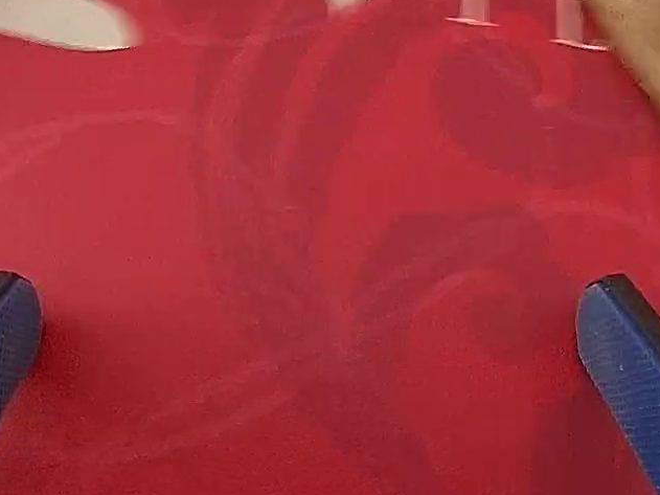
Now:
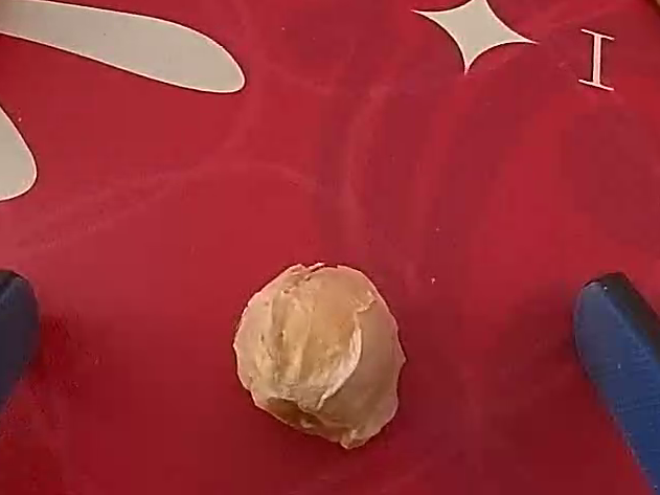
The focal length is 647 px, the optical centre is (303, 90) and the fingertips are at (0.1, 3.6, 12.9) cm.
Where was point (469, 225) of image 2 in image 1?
[333, 156]
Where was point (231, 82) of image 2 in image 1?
[117, 40]
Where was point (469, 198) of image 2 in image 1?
[333, 131]
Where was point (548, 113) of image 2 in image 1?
[417, 50]
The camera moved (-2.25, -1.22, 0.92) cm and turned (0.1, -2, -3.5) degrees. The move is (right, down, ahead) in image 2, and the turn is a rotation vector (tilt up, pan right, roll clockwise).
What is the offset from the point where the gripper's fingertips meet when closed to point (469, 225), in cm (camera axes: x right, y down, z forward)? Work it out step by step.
In image 1: (333, 156)
Lens distortion: small
Without the rotation = (333, 156) rotated by (-0.1, 2, 3.5) degrees = (352, 160)
Disparity in x = 352 - 469 = -117 px
Pixels from centre = 352 - 303 = 49 px
Depth = (focal length × move right - pixels from centre × move ahead) / disparity = (647 × (-2.25) - 49 × 0.92) / (-117) = (-1455.75 - 45.08) / (-117) = -1500.83 / (-117) = 12.8 cm
Right of the camera = (x - centre x) × depth / focal length = (469 - 303) × 12.8 / 647 = 3.3 cm
Down from the camera = (y - centre y) × depth / focal length = (225 - 90) × 12.8 / 647 = 2.7 cm
From the fingertips = (right, down, depth) - fingertips = (3.3, 2.7, 12.8) - (0.1, 3.6, 12.9) = (3.2, -0.9, -0.1) cm
Between the fingers? maybe
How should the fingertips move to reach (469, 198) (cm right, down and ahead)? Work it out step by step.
In image 1: (333, 131)
Lens distortion: small
Without the rotation = (333, 131) rotated by (-0.1, 2, 3.5) degrees = (353, 135)
Disparity in x = 353 - 469 = -116 px
Pixels from centre = 353 - 303 = 50 px
Depth = (focal length × move right - pixels from centre × move ahead) / disparity = (647 × (-2.25) - 50 × 0.92) / (-116) = (-1455.75 - 46) / (-116) = -1501.75 / (-116) = 12.9 cm
Right of the camera = (x - centre x) × depth / focal length = (469 - 303) × 12.9 / 647 = 3.3 cm
Down from the camera = (y - centre y) × depth / focal length = (198 - 90) × 12.9 / 647 = 2.2 cm
From the fingertips = (right, down, depth) - fingertips = (3.3, 2.2, 12.9) - (0.1, 3.6, 12.9) = (3.2, -1.4, 0.0) cm
Between the fingers? maybe
